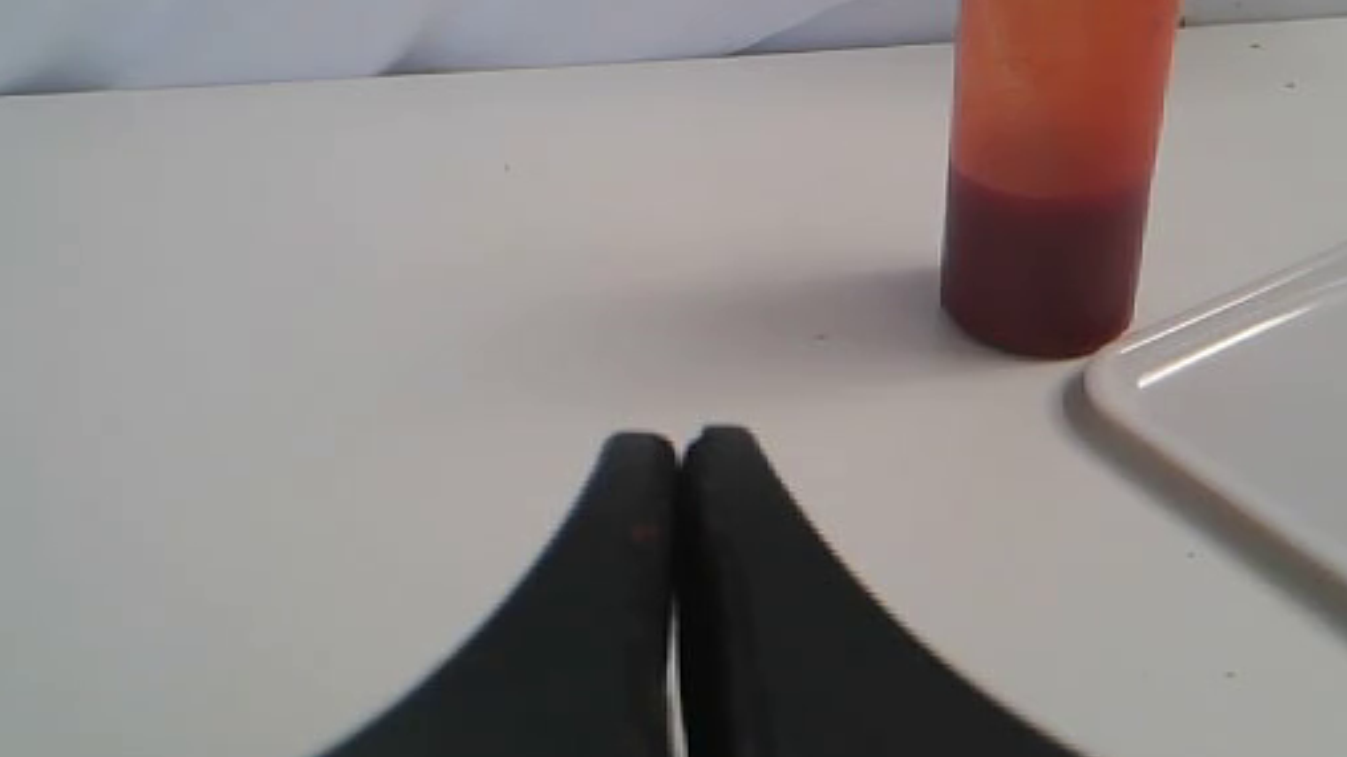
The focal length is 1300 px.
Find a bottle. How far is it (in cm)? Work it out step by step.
Position in the image: (1061, 78)
Edge pixels: (958, 33), (1173, 48)
Span in pixels = √((1173 − 958)² + (48 − 33)²) = 216 px
Real span ≈ 6.6 cm
Distance = focal length × real span / span in pixels = 1300 × 6.6 / 216 = 39.7 cm
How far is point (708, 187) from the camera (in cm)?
57.9
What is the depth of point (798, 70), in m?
0.69
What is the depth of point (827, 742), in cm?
6.8
